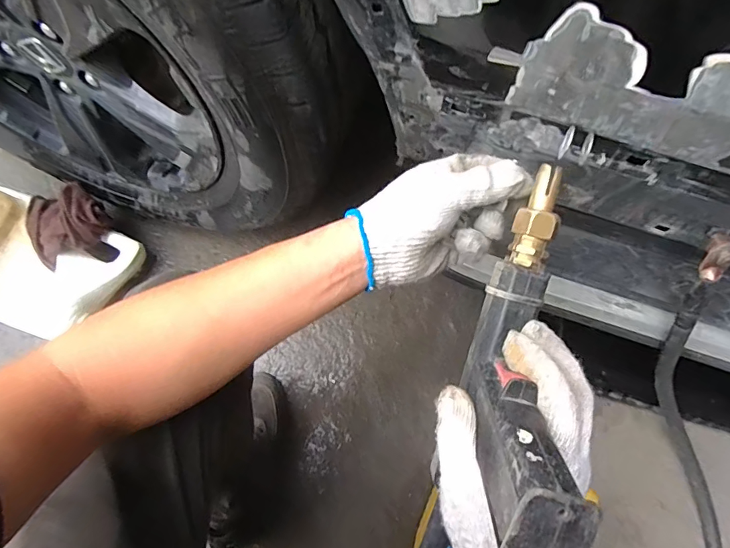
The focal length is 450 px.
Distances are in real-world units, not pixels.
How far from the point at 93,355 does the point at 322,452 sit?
52.1 cm

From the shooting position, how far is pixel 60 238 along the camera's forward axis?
708 millimetres

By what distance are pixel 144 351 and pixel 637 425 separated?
771mm

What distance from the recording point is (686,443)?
2.339ft

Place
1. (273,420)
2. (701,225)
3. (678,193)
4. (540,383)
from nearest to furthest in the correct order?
(540,383) < (678,193) < (701,225) < (273,420)

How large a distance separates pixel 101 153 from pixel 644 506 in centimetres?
101.6

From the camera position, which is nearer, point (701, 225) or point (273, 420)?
point (701, 225)

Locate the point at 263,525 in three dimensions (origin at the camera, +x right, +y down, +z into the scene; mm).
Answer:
(-162, 398, 687)

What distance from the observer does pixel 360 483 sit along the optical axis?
71.7 centimetres

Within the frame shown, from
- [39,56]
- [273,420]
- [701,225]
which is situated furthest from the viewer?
[273,420]

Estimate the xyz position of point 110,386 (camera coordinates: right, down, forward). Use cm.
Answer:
(-15.8, 7.1, 27.3)

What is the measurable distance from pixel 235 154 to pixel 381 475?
1.772 feet

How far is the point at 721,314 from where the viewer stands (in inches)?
21.93

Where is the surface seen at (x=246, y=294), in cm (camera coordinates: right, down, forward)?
(-8.1, 1.4, 30.2)

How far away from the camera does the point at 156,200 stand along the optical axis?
0.739 m

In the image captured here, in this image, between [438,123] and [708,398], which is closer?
[438,123]

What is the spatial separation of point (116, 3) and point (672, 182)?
478mm

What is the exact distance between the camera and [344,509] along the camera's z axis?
2.300 ft

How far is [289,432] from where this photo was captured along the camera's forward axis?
28.71 inches

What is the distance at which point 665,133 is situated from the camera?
0.318 meters

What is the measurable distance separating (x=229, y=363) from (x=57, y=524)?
0.175m

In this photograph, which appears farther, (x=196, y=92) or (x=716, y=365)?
(x=716, y=365)

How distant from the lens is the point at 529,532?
0.590 ft
